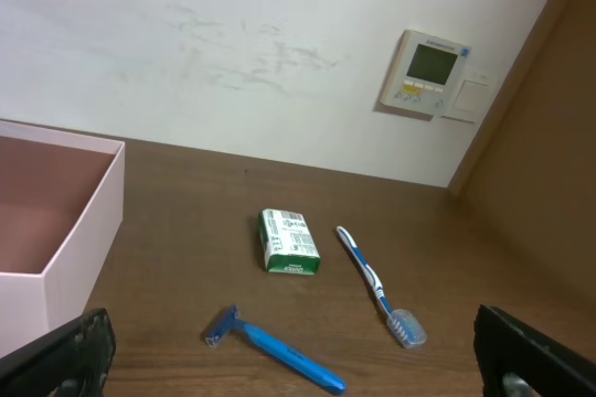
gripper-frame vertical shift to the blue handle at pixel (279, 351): Down by 16 centimeters.
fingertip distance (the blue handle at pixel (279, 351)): 21 centimeters.
